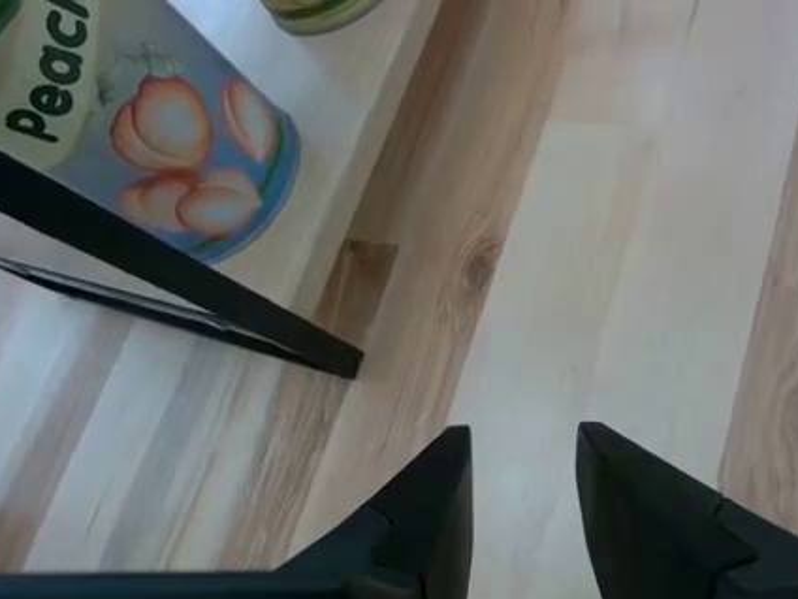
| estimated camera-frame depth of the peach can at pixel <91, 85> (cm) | 14.8 |
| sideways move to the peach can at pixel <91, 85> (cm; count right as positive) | -10.3 |
